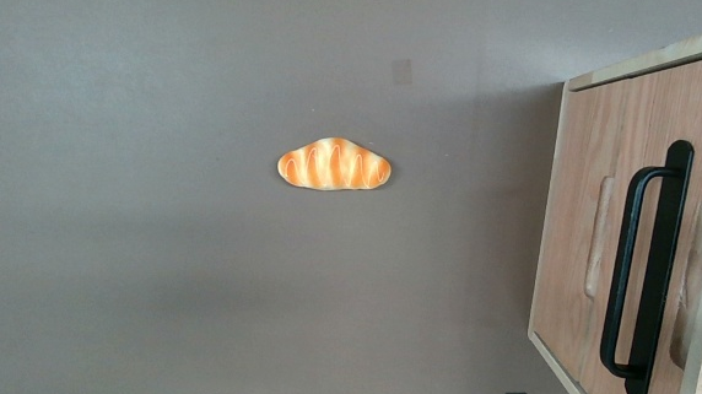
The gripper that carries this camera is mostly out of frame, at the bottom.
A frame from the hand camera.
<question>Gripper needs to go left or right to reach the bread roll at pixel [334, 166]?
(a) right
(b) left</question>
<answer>b</answer>
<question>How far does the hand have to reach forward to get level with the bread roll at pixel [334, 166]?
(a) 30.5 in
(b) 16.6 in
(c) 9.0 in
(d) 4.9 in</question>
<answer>b</answer>
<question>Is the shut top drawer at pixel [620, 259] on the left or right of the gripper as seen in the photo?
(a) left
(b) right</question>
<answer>b</answer>
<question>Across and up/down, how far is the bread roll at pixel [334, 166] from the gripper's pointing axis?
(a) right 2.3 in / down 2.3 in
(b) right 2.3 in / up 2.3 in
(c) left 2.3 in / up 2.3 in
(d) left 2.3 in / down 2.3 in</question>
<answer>c</answer>
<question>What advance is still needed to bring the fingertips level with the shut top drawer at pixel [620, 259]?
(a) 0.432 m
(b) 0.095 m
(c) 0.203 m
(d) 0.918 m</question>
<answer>c</answer>
